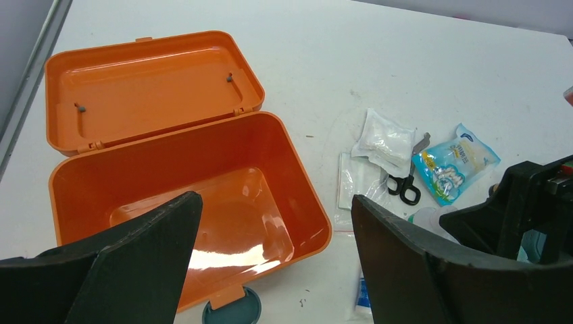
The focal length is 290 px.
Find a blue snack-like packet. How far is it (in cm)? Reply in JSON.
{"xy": [452, 163], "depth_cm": 46.2}
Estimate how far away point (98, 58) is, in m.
0.351
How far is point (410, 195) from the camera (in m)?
0.448
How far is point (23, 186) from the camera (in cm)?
35.0
